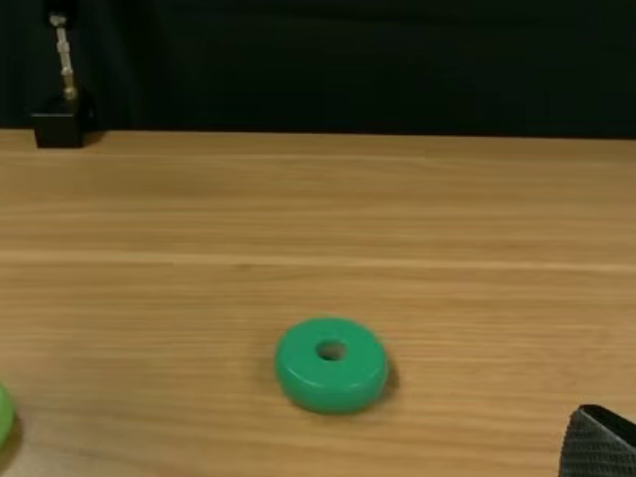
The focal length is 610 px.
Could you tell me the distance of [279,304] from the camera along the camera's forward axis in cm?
38.3

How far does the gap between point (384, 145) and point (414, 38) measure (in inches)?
6.18

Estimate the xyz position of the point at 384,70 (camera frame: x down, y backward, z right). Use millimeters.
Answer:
(-192, -699, 75)

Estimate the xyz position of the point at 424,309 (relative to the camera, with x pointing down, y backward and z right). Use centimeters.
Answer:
(4.4, -38.6, 6.5)

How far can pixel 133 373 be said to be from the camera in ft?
1.066

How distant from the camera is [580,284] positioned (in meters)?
0.419

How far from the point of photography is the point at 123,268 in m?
0.407

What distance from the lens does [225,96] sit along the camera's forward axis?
0.716 m

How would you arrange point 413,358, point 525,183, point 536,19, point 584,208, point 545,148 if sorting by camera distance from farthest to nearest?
point 536,19 > point 545,148 > point 525,183 > point 584,208 > point 413,358

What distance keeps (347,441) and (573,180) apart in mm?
362

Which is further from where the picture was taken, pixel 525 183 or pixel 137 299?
pixel 525 183

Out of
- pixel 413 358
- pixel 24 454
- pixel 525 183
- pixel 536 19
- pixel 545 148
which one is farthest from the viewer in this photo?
pixel 536 19

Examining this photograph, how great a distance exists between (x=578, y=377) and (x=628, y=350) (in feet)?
0.141

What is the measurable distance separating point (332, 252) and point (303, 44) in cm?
33.8

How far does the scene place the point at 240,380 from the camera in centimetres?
32.6

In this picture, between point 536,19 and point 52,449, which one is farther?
point 536,19

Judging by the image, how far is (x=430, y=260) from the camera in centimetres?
43.5

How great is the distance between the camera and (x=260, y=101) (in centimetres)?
71.9

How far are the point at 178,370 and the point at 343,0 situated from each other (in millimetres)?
479

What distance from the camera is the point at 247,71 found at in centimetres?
70.1

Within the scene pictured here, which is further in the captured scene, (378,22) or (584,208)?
(378,22)

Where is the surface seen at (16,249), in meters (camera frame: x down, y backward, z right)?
(0.008, -0.422, -0.216)

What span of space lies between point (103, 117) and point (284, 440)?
1.835 ft
